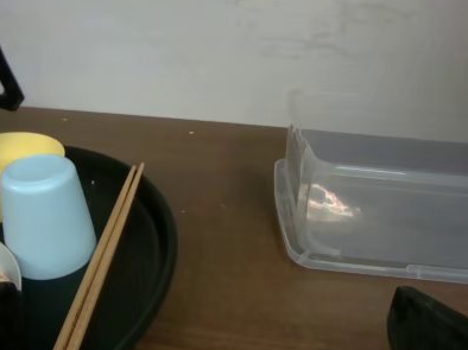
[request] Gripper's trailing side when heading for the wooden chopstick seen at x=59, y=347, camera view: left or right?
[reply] Right.
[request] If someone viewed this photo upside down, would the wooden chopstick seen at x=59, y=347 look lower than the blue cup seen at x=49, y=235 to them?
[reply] No.
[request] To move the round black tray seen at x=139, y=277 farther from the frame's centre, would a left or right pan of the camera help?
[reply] Right.
